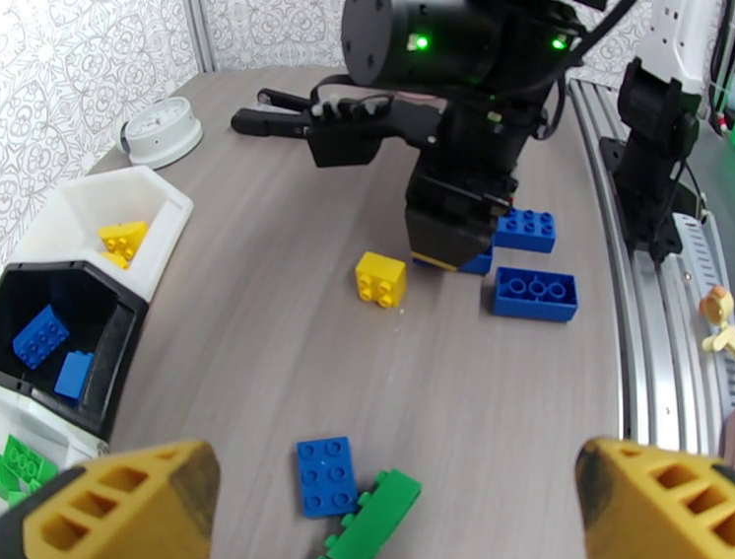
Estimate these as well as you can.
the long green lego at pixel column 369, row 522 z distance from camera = 19 centimetres
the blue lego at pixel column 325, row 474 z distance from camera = 22 centimetres
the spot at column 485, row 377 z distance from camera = 27 centimetres
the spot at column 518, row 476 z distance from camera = 22 centimetres
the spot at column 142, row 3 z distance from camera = 52 centimetres
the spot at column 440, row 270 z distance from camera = 33 centimetres
